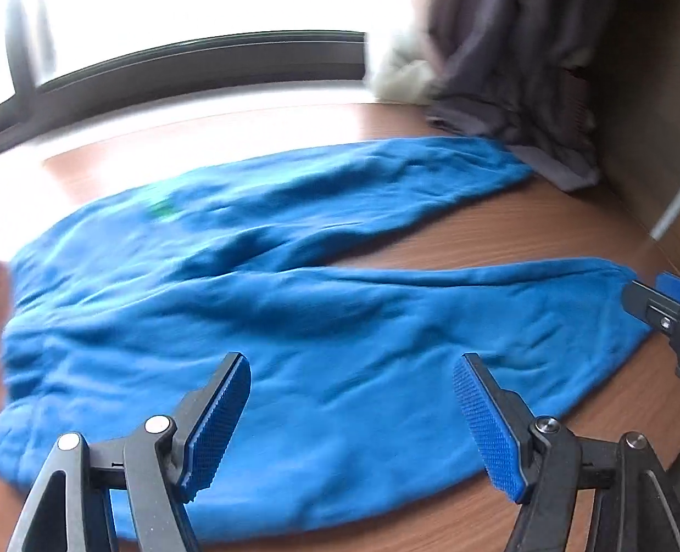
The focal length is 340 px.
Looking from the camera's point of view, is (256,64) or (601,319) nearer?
(601,319)

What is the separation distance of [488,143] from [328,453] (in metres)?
0.426

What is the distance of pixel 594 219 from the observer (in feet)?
1.194

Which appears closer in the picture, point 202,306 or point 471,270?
point 202,306

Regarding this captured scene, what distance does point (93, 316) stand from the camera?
0.190m

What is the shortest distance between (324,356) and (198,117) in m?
0.397

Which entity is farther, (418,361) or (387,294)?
(387,294)

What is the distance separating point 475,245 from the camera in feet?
0.982

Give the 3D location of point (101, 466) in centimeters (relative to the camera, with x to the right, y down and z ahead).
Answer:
(-5.9, 4.7, 5.8)

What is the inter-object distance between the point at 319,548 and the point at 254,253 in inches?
7.92

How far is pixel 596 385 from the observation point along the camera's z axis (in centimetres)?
21.0

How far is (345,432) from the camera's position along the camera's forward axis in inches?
7.05

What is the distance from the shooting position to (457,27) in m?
0.342

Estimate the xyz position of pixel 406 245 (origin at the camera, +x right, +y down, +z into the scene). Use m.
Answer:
(0.057, -0.026, 0.288)

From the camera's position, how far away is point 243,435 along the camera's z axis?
0.172 meters

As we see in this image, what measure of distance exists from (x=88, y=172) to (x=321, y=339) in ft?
1.214

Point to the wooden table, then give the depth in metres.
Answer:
[492, 237], 0.308 metres

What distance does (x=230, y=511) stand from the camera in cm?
13.9
